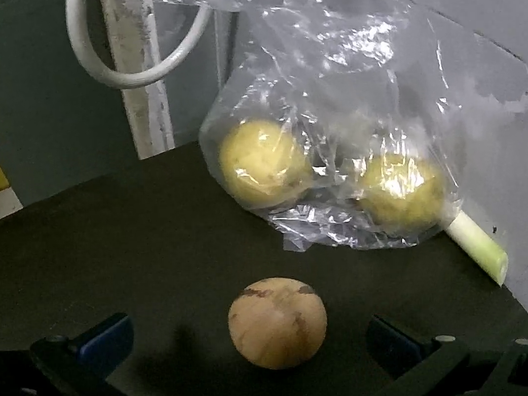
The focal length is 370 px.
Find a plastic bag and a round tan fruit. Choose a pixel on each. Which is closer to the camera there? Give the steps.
Plastic bag: at (320, 134), depth ≈ 20.1 cm
Round tan fruit: at (278, 317), depth ≈ 17.2 cm
Depths: 17.2 < 20.1
Closer: round tan fruit
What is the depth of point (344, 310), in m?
0.22
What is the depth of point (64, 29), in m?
0.69
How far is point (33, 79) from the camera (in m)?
0.72
